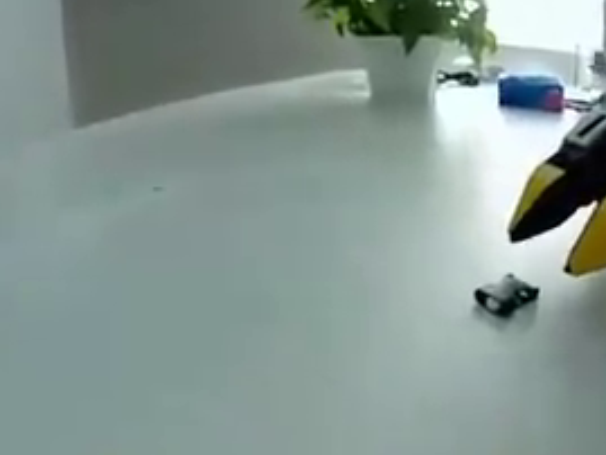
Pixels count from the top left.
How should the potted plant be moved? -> Grip the pot, keep it upright.
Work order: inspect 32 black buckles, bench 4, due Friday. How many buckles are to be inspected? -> 32 buckles
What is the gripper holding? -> The gripper doesn't appear to be holding anything.
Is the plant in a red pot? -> No, the pot is white.
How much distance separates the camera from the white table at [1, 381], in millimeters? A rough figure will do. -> 171
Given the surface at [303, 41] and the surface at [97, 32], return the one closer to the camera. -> surface at [303, 41]
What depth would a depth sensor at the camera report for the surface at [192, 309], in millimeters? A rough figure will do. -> 222
